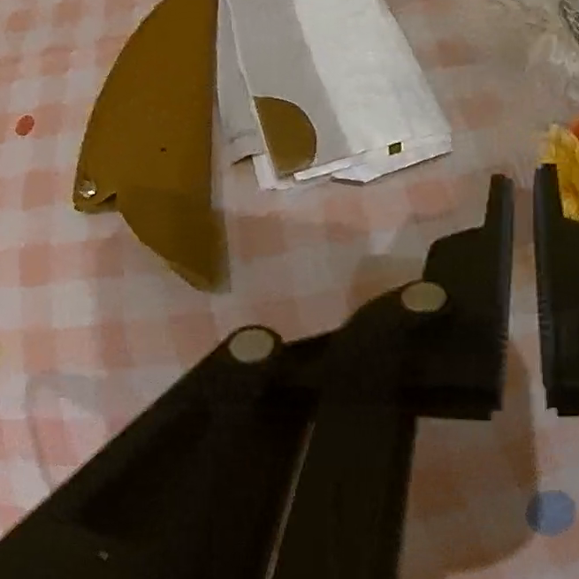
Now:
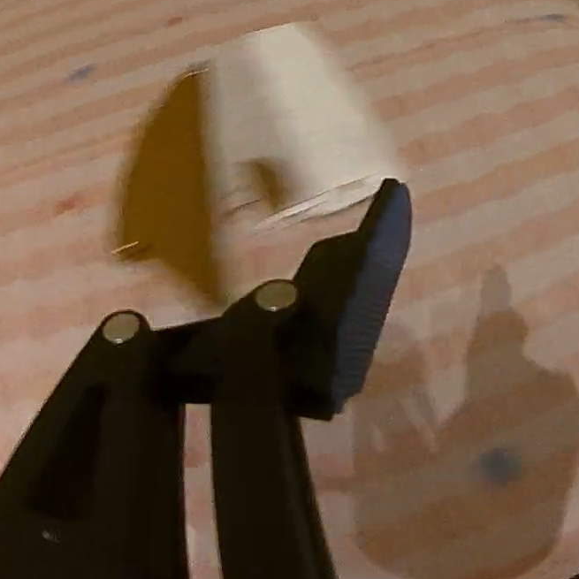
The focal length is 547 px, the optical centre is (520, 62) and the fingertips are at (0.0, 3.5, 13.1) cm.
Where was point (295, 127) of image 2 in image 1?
[330, 63]
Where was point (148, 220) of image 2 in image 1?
[125, 159]
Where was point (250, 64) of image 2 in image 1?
out of view
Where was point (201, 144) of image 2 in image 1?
[214, 69]
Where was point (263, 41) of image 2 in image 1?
out of view
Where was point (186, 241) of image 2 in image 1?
[174, 193]
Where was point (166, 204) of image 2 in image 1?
[152, 141]
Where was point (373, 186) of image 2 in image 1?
[421, 151]
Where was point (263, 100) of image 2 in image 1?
[294, 23]
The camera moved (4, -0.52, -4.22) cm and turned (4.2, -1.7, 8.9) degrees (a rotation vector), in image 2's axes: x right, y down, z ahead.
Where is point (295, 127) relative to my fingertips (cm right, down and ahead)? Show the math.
Same point in image 1: (330, 63)
Lens distortion: too large to triangulate
Depth by eye: about 23.7 cm
Right of the camera: about -10.4 cm
Down from the camera: about 3.0 cm
Offset = (right, down, depth) - fingertips = (-10.4, 3.0, 23.7) - (0.0, 3.5, 13.1) = (-10.4, -0.5, 10.6) cm
Is that point where the fingertips would close? no
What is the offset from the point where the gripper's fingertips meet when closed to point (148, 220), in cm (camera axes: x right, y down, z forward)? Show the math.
Same point in image 1: (125, 159)
Lens distortion: too large to triangulate
Depth by eye: about 18.6 cm
Right of the camera: about -15.8 cm
Down from the camera: about 6.7 cm
Offset = (right, down, depth) - fingertips = (-15.8, 6.7, 18.6) - (0.0, 3.5, 13.1) = (-15.8, 3.2, 5.5) cm
Is that point where the fingertips would close? no
